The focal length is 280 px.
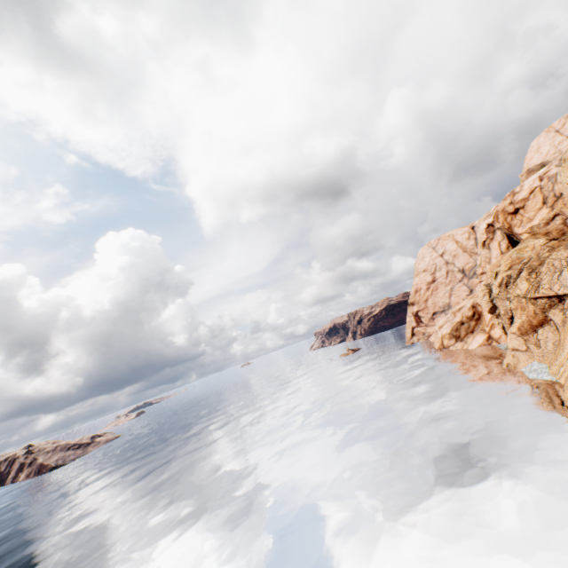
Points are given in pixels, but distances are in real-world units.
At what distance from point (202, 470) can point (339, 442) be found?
2278 centimetres

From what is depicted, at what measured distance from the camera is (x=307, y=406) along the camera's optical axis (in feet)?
188

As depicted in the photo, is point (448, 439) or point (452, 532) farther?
point (448, 439)

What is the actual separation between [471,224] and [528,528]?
80864mm

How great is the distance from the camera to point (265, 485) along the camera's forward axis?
3169 cm

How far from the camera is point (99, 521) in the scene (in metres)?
38.9

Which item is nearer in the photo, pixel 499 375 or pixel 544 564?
pixel 544 564

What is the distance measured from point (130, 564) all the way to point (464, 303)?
7238cm

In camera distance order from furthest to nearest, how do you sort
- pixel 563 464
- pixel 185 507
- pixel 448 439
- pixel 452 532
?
pixel 185 507 > pixel 448 439 > pixel 563 464 > pixel 452 532

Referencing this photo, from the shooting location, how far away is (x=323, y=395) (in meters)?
62.0

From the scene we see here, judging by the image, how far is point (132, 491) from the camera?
46.1 m

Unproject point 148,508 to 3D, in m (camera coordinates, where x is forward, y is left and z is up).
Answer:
(37.28, 17.77, -29.42)

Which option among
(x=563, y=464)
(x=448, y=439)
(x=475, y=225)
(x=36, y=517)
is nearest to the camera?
(x=563, y=464)

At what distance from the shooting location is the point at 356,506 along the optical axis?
74.5ft

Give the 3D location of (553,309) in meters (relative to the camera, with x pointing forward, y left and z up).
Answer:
(35.59, -33.76, -3.17)

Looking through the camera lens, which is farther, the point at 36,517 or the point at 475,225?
the point at 475,225

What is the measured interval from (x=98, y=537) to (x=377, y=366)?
58.6 metres

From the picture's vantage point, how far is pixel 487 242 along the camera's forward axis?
63250 millimetres

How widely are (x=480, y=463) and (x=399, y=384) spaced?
27764 millimetres

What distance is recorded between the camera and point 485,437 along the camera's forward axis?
2552 cm

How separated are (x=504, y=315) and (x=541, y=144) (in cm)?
5650

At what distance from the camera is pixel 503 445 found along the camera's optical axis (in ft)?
76.7

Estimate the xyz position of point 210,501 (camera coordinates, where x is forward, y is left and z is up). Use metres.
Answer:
(32.56, 8.40, -24.98)
